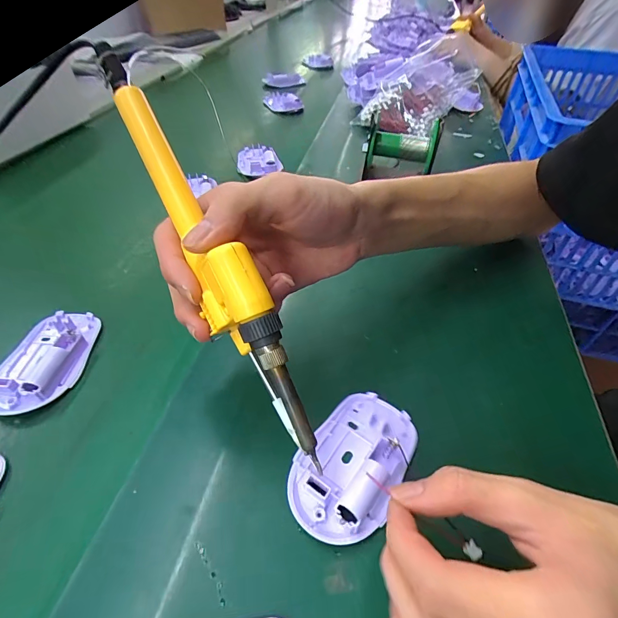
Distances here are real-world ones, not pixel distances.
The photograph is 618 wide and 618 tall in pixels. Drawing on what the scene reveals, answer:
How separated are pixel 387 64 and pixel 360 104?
7.6cm

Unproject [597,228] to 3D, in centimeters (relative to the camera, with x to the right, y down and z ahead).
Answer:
(23.7, -6.6, 30.1)

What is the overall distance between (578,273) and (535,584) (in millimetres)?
614

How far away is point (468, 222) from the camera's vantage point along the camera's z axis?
11.97 inches

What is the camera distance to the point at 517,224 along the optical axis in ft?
1.111

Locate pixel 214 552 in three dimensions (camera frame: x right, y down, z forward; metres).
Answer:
(-0.051, 0.131, 0.197)

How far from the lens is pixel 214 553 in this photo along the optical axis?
197mm

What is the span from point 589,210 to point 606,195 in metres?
0.015

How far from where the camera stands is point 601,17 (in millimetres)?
704

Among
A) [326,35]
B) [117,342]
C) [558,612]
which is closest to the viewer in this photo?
[558,612]

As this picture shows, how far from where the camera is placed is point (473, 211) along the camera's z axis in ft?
0.992

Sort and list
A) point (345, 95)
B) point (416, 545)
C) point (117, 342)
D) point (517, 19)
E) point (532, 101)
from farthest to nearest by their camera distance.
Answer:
point (517, 19) → point (345, 95) → point (532, 101) → point (117, 342) → point (416, 545)

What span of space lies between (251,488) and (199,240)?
148mm

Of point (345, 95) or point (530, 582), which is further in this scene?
point (345, 95)

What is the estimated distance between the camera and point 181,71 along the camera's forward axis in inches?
30.38

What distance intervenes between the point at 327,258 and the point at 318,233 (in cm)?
3.6

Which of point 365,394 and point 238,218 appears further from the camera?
point 365,394

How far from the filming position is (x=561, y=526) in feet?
0.498

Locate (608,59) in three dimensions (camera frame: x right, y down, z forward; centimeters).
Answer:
(57.9, -48.3, 71.0)

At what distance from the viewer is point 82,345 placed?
289 mm

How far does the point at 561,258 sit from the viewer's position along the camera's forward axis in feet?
1.982

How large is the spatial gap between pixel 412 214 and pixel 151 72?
2.531 feet
